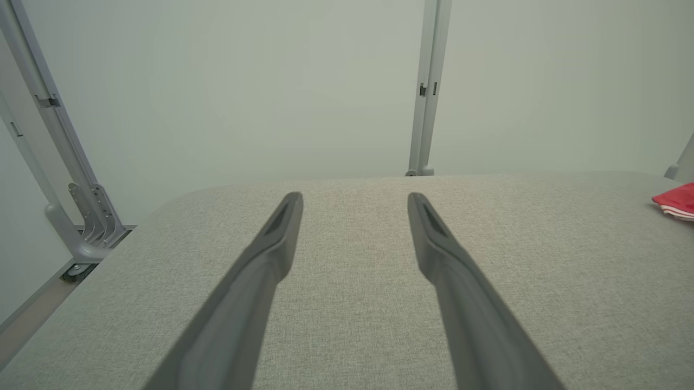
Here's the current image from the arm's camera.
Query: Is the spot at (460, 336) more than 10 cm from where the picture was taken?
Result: no
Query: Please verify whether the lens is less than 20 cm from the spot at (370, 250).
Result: no
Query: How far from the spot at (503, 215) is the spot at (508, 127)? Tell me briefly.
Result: roughly 55 cm
